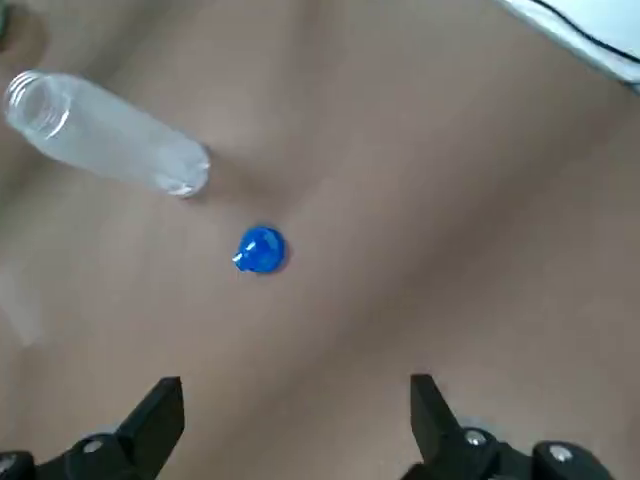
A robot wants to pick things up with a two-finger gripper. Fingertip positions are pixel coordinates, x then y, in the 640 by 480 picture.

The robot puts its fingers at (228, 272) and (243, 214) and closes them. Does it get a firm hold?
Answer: No

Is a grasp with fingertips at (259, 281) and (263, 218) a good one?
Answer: Yes

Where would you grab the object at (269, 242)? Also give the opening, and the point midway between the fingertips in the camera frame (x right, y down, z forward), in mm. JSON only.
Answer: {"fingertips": [[257, 278], [266, 220]], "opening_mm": 80, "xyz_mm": [-80, 11, 524]}

